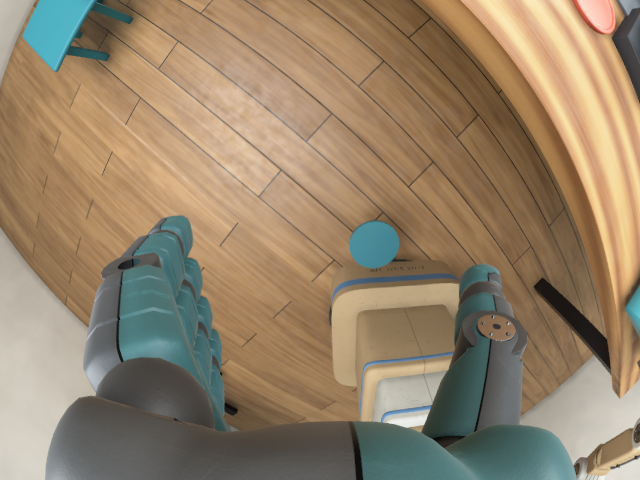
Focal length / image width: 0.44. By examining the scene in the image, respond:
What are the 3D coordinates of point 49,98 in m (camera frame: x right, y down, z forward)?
(-1.312, -0.686, 0.799)

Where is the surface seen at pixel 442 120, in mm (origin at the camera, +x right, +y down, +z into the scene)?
(428, -418, 868)

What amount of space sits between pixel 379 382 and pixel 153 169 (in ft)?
3.54

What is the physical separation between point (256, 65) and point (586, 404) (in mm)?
2897

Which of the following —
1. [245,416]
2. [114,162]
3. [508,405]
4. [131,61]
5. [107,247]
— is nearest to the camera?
[508,405]

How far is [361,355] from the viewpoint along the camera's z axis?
781 millimetres

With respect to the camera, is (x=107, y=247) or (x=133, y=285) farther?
(x=107, y=247)

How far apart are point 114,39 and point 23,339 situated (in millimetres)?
1614

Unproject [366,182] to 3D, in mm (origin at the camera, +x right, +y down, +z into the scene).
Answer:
(162, -200, 965)

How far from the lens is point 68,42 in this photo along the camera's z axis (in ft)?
1.61

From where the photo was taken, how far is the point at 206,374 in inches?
4.99

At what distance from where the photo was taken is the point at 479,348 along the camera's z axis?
0.303ft

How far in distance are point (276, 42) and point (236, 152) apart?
16.20 inches

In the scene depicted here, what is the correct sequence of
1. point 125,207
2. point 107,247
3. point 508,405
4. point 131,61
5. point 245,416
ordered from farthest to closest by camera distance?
1. point 245,416
2. point 107,247
3. point 125,207
4. point 131,61
5. point 508,405

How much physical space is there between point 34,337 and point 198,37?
176.6 cm

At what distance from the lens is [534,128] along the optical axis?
25.8 centimetres

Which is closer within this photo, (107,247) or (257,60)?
(257,60)

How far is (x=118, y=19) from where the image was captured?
639mm

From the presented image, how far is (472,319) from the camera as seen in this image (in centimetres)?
11.0

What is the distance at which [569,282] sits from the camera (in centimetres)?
111.5

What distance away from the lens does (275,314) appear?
1191 millimetres

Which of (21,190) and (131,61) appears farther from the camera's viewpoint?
(21,190)

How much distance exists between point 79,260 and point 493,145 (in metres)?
2.00
